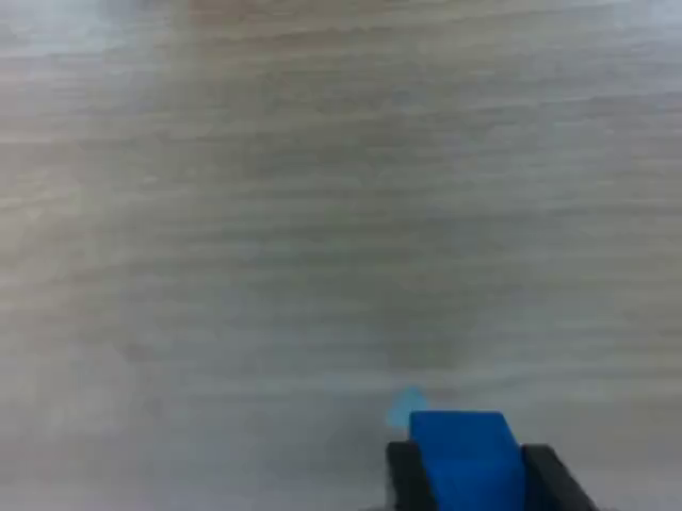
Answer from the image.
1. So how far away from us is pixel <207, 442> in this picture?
21.4 cm.
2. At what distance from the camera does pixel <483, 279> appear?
19.6 cm.
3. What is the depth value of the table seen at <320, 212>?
19.0 cm.
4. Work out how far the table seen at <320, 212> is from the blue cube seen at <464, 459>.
8.0 cm.
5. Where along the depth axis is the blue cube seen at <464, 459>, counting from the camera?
15.0 cm.
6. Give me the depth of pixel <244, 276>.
19.6 cm.
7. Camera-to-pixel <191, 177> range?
18.7 cm.
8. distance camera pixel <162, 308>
19.9 cm.
